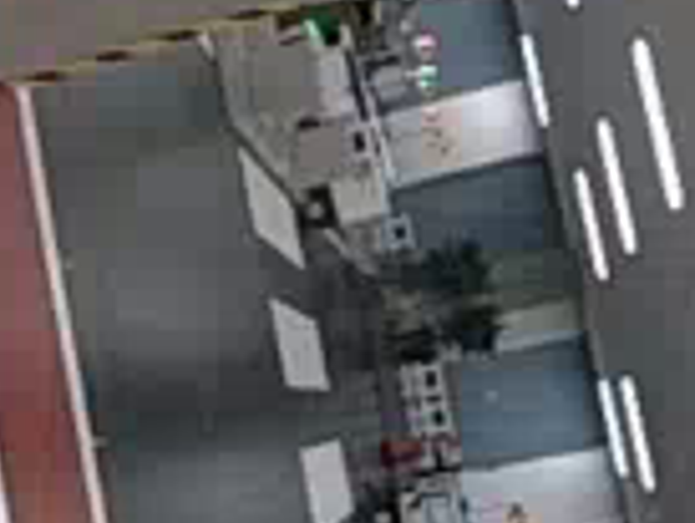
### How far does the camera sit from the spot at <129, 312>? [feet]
12.6 ft

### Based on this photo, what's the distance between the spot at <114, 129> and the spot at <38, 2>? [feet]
5.6 ft

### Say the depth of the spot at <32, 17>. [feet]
8.4 ft

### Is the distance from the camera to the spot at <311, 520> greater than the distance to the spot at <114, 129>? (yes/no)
Yes

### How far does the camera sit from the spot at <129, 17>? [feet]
8.9 ft

